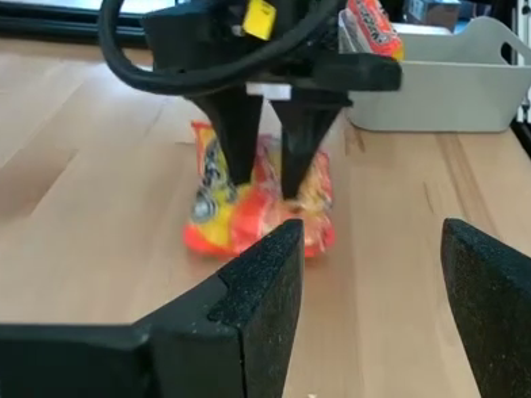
**How far in the gripper's pointing direction does the red Maruchan noodle packet seen at (x=237, y=213) lie beyond the fingertips?
Options: 0.26 m | 0.16 m**
0.16 m

**What lateral offset separates the red Maruchan noodle packet seen at (x=237, y=213) from the gripper's fingertips?
Options: right 0.07 m | left 0.07 m**
left 0.07 m

